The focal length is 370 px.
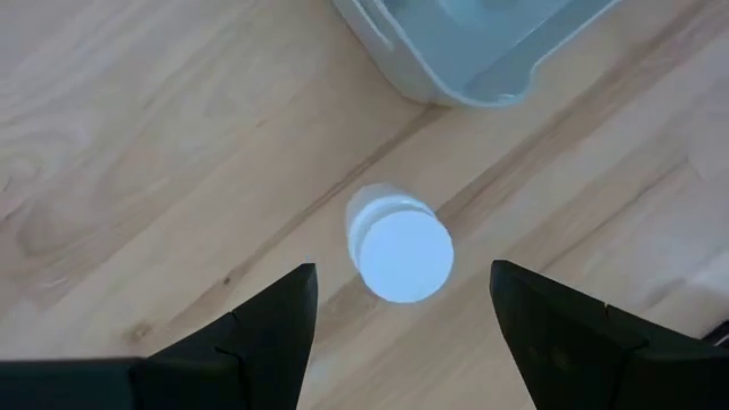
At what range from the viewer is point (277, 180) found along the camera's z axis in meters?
0.195

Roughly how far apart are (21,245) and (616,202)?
0.328 m

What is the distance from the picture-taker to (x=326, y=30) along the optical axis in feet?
0.603

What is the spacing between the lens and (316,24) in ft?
0.599

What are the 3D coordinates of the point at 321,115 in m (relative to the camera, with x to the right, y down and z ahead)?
(-0.024, -0.048, 0.191)

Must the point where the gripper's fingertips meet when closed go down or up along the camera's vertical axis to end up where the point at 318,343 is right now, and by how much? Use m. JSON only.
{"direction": "down", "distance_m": 0.059}

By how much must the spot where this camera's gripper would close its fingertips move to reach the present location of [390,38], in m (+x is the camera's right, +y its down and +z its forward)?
(-0.003, -0.075, 0.012)

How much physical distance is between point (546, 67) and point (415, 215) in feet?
0.427

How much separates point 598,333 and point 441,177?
0.479 feet

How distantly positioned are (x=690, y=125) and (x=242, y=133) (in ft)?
0.840

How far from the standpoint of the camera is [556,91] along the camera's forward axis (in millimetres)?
201

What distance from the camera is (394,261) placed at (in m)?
0.134

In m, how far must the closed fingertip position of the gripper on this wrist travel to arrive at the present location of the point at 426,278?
0.029

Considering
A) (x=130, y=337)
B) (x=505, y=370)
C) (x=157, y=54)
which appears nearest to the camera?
(x=157, y=54)

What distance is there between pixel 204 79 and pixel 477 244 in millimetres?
171

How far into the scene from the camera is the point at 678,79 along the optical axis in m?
0.208

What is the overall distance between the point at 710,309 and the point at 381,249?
0.819 ft

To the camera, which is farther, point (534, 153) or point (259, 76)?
point (534, 153)

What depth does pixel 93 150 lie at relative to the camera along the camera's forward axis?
0.598 feet

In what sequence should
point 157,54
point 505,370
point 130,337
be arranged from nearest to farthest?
1. point 157,54
2. point 130,337
3. point 505,370

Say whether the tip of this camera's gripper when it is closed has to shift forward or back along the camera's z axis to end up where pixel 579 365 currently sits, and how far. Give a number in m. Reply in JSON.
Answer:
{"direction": "back", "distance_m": 0.041}

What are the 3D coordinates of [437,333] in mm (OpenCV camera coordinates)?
(43, 75, 222)

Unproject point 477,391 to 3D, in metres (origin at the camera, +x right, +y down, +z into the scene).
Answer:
(0.070, 0.116, 0.233)

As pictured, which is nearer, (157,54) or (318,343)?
(157,54)

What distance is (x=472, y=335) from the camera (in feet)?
0.738

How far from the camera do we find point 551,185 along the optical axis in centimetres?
21.2

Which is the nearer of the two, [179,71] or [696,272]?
[179,71]
